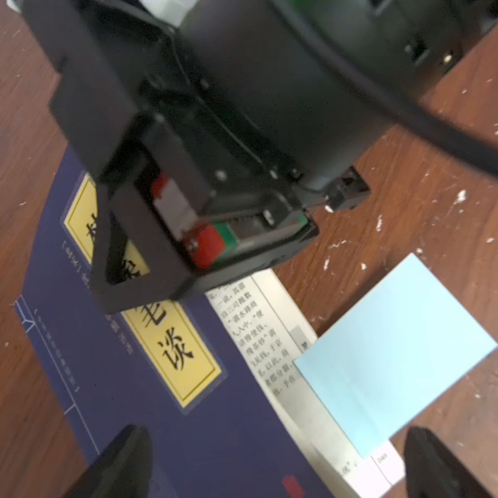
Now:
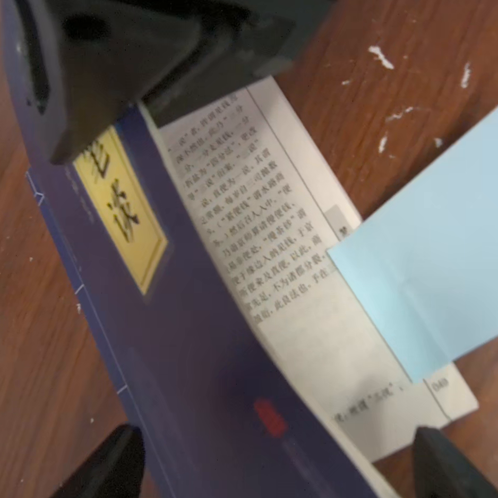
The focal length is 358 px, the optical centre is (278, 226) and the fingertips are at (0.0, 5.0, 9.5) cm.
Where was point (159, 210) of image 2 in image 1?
[215, 350]
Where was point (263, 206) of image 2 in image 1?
[241, 327]
